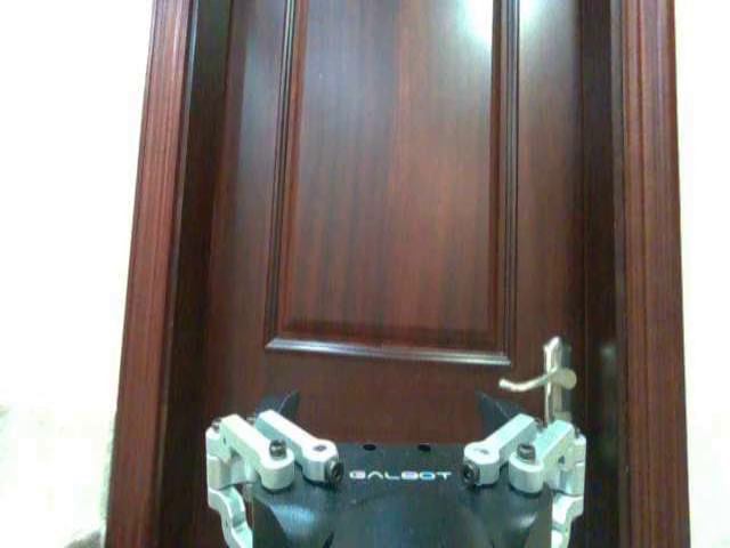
The point at x=682, y=226 appears at a camera distance of 52.6 cm.
Out of the point at x=629, y=488 and the point at x=452, y=397, closest to the camera is the point at x=629, y=488.
The range from the camera to the point at x=325, y=259 is 68.0 cm.
The distance between the lens and the point at x=99, y=139 is 64.5 cm.
The camera's distance to the point at x=40, y=360 comes out to 61.4 cm.
Taking depth into account, the point at x=40, y=360 and the point at x=325, y=259 are 49.1 cm apart.
The point at x=366, y=131 lies at roughly 69.4 cm from the camera.
The distance of the point at x=682, y=226 from the point at x=366, y=131 is about 50.5 cm.
